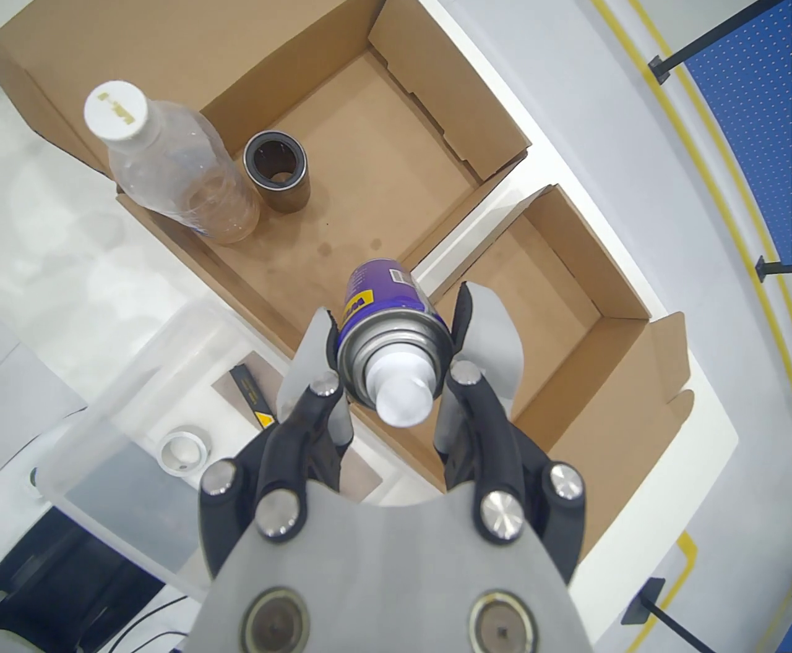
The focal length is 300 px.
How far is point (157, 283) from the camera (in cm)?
28.8
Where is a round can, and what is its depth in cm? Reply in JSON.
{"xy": [386, 309], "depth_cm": 9.8}
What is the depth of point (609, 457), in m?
0.399
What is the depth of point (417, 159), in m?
0.339
